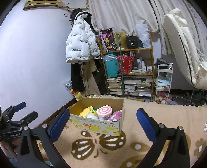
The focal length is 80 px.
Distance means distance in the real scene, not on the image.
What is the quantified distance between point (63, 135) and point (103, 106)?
0.930 ft

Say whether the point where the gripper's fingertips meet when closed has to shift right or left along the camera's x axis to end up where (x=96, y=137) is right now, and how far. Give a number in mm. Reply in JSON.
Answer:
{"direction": "left", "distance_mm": 32}

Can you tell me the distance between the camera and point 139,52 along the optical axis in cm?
107.3

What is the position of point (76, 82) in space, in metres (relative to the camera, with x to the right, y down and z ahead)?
(-0.384, -0.052, 1.121)

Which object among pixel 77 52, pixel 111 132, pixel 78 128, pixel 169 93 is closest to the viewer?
pixel 111 132

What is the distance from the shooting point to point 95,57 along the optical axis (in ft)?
3.360

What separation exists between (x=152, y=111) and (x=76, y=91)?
1.092 meters

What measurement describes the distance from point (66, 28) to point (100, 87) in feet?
4.218

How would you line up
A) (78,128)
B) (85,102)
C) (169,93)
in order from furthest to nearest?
(169,93) > (85,102) > (78,128)

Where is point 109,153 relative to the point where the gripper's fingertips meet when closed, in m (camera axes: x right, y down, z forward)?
(0.024, 0.232, 0.099)

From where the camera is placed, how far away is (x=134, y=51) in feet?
3.185

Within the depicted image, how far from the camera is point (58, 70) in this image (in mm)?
1109

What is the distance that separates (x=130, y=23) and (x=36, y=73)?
1480 millimetres

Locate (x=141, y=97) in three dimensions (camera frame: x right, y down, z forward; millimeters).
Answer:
(587, 175, 1110)

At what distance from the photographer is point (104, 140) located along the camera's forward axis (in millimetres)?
295

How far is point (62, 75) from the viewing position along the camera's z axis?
1177 millimetres

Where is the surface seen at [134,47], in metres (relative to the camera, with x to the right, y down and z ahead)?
(0.389, -0.479, 0.857)

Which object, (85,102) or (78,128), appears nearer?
(78,128)

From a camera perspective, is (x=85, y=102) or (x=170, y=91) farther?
(x=170, y=91)

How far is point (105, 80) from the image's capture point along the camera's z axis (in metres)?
1.276

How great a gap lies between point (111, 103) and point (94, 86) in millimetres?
870

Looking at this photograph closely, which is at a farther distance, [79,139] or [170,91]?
[170,91]

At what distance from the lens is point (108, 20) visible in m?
0.950

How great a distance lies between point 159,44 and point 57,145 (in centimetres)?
153.3

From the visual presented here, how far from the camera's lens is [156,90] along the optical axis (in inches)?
31.23

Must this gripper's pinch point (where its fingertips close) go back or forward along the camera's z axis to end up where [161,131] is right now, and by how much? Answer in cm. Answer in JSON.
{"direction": "back", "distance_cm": 7.7}

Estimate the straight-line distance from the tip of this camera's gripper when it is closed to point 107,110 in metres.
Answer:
0.256
